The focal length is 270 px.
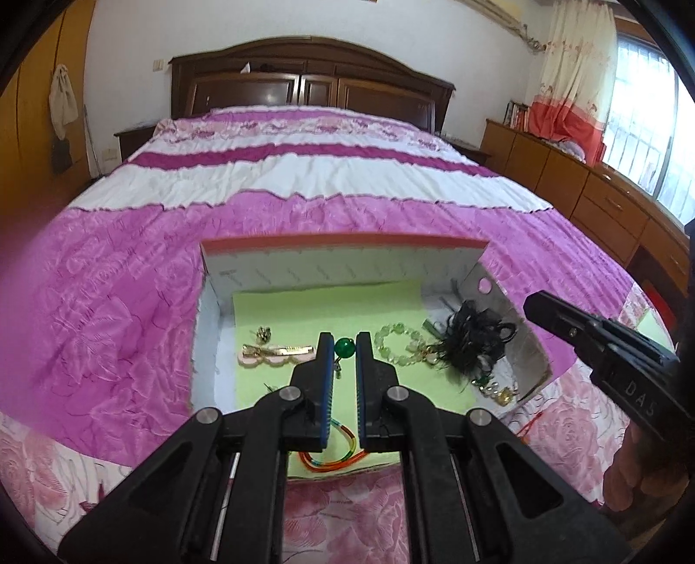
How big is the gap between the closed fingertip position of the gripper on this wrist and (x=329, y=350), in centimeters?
2.8

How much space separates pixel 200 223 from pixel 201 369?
24.8cm

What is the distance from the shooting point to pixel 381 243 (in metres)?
0.225

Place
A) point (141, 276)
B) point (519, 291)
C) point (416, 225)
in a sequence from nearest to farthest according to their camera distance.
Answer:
point (141, 276) < point (519, 291) < point (416, 225)

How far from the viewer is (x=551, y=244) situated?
488 mm

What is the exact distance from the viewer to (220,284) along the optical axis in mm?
216

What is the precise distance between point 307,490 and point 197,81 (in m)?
1.970

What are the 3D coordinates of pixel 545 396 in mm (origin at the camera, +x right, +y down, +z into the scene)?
(212, 124, 199)

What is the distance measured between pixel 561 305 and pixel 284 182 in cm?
47.5

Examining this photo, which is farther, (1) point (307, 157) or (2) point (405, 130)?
(2) point (405, 130)

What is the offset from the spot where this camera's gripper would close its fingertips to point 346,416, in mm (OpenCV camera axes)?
(3, 69, 51)

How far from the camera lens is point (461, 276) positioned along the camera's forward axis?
0.930 ft

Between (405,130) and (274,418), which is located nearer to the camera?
(274,418)

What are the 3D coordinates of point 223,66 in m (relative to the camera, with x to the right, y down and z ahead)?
(-0.779, -1.377, 1.199)

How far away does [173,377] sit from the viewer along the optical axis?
0.565 ft

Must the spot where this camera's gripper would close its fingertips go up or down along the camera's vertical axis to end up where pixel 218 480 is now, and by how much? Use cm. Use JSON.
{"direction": "down", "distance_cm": 2.0}

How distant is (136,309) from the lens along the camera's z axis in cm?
20.5

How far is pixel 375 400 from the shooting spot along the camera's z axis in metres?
0.078

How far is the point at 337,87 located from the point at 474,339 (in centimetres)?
178.8

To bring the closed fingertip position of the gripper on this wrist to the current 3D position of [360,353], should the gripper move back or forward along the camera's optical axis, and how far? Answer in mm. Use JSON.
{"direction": "back", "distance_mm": 29}

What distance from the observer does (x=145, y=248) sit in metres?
0.280

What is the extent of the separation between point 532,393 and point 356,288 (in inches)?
7.46

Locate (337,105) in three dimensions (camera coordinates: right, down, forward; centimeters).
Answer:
(-3.6, -112.8, 148.5)

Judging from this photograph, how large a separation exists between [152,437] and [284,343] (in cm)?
13.9

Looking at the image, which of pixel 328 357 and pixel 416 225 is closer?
pixel 328 357

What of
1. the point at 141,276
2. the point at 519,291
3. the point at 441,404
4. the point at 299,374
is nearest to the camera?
the point at 299,374

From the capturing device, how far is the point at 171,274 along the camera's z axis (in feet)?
0.797
